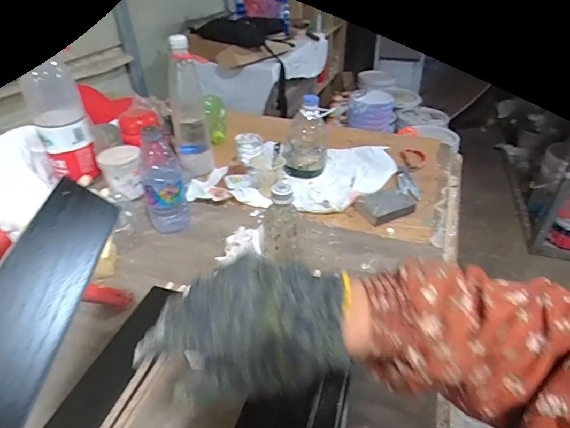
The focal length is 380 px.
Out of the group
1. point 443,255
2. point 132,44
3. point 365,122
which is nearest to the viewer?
point 443,255

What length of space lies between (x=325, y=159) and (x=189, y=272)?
44.4 cm

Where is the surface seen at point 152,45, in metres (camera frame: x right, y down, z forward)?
(-0.528, -0.671, 1.505)

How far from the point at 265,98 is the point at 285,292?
1.441m

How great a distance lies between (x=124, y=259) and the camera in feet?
2.088

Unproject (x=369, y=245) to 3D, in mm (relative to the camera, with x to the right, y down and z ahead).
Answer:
(149, 55, 670)

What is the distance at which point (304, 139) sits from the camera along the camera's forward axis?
84.7cm

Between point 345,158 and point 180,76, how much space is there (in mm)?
422

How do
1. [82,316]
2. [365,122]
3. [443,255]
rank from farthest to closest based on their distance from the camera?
[365,122] > [443,255] > [82,316]

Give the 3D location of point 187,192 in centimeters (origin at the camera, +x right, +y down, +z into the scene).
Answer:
(-20.1, -4.5, 77.9)

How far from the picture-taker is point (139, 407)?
44.2 cm

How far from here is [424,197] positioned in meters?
0.787

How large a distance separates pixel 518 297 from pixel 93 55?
1461 mm

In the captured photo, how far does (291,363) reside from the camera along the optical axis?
236 mm

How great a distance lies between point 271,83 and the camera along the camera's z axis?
153.7 centimetres

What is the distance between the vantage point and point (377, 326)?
0.784ft

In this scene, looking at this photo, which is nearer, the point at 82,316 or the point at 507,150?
the point at 82,316

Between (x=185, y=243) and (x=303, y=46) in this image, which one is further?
(x=303, y=46)

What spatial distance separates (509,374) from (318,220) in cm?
50.2

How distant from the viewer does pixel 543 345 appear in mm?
243

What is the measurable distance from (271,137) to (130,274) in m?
0.552

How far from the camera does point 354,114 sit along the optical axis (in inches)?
86.22

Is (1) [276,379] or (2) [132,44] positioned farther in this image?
(2) [132,44]
